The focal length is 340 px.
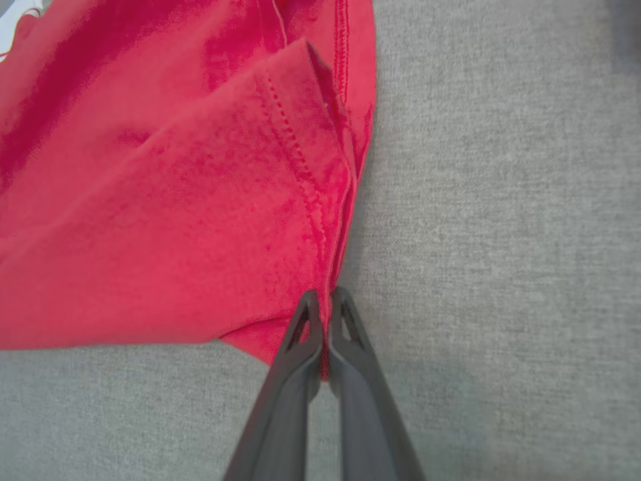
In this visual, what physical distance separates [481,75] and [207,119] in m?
0.100

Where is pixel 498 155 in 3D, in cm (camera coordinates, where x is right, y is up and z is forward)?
(5.9, 2.8, 11.4)

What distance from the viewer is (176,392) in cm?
12.6

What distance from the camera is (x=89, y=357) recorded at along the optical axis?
0.143 meters

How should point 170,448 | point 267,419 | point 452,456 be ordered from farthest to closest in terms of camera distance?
point 170,448, point 452,456, point 267,419

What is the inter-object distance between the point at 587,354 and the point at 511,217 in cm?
4.5

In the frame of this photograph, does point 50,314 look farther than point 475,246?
Yes

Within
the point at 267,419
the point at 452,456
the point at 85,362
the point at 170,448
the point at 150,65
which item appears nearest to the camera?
the point at 267,419

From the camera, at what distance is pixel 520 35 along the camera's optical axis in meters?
0.126

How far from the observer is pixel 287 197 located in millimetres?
127

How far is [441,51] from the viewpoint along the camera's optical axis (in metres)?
0.133

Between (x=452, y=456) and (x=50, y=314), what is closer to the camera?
(x=452, y=456)

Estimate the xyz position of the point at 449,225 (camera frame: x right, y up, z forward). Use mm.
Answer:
(42, 5, 111)

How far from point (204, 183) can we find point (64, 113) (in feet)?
0.352

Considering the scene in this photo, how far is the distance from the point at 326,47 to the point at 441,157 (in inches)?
2.59

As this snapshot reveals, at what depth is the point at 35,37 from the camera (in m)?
0.172

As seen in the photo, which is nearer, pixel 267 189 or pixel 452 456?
pixel 452 456

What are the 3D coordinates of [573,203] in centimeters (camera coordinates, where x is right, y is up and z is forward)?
(7.8, 1.1, 10.3)

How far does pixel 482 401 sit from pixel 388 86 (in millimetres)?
116

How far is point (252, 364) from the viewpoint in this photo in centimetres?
12.0

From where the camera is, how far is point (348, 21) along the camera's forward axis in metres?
0.142

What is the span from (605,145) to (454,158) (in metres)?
0.045

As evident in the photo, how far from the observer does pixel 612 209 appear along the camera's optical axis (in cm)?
10.0
